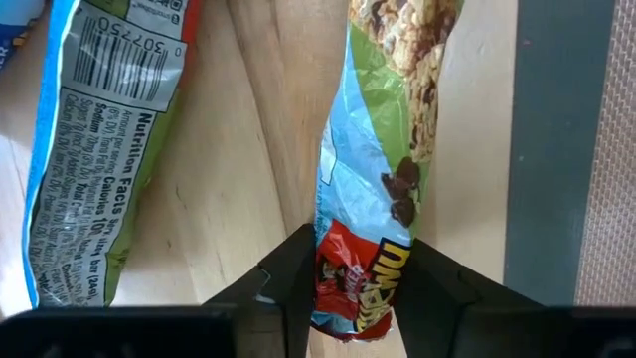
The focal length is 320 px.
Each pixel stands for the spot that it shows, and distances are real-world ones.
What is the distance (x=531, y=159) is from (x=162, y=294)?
13.2cm

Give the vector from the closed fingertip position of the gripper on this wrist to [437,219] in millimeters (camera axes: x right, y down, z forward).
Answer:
(28, -7, -5)

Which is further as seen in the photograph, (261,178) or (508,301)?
(261,178)

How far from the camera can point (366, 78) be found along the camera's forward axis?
70 millimetres

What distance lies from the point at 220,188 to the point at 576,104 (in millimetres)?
110

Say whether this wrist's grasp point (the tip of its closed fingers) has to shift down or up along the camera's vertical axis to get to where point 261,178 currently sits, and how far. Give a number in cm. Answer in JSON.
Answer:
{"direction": "up", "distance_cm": 2.0}

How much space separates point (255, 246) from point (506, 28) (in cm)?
9.9

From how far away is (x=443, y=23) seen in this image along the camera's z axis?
65mm

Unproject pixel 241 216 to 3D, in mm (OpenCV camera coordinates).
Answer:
(-26, 11, 105)

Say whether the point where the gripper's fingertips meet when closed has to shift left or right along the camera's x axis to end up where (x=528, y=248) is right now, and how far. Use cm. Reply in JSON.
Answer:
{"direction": "right", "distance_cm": 6.0}

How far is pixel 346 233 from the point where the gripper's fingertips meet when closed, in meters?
0.03

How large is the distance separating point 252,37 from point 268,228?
0.06 metres

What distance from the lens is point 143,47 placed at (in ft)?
0.24

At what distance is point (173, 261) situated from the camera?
11.0 cm

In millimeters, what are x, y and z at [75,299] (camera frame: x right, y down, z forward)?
(-69, 33, 90)

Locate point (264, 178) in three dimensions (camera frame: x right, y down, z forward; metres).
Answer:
(-0.018, -0.001, 0.101)

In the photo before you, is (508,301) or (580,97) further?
(580,97)

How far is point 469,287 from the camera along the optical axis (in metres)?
0.06

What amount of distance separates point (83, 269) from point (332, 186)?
74 mm

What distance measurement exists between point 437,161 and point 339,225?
0.128ft

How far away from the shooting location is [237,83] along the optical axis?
3.65 inches

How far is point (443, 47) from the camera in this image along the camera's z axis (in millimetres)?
67

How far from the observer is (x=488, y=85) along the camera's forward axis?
0.302 feet

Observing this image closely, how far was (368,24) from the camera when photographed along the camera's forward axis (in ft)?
0.22

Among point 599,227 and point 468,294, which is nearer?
point 468,294
